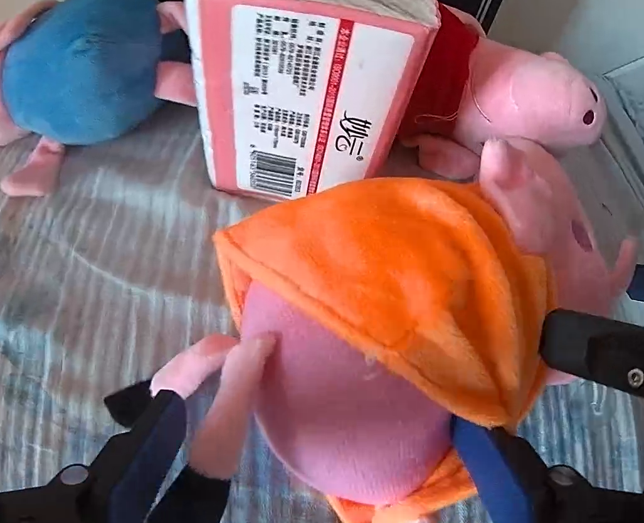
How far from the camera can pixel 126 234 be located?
6.98 inches

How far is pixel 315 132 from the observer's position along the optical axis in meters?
0.15

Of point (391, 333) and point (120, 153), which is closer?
point (391, 333)

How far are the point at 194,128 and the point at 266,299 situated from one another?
6.12 inches

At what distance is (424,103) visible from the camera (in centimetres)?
18.2

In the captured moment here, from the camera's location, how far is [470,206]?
10.5 centimetres

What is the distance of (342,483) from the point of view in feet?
0.32

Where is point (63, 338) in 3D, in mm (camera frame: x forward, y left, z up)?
(147, 119, -34)

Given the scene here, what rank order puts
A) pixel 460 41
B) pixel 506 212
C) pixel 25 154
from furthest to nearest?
pixel 25 154 → pixel 460 41 → pixel 506 212

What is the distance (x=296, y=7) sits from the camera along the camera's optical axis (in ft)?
0.34

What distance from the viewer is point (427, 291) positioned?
0.09m

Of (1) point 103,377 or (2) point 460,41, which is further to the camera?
(2) point 460,41

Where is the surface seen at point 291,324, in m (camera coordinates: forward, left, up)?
(0.105, 0.008, -0.017)

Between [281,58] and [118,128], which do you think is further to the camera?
[118,128]

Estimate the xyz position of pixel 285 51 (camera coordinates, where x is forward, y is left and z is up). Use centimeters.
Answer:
(11.7, 1.2, 7.1)

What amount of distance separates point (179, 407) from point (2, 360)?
0.392 feet

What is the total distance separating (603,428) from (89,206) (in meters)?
0.31

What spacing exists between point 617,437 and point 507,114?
190 mm

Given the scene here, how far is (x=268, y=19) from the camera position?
0.11 m

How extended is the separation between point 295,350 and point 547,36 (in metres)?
0.51

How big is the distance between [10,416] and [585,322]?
22.8 centimetres

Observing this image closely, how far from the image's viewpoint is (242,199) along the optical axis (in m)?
0.20

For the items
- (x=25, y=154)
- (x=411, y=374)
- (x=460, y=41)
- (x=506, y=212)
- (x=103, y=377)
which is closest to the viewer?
(x=411, y=374)
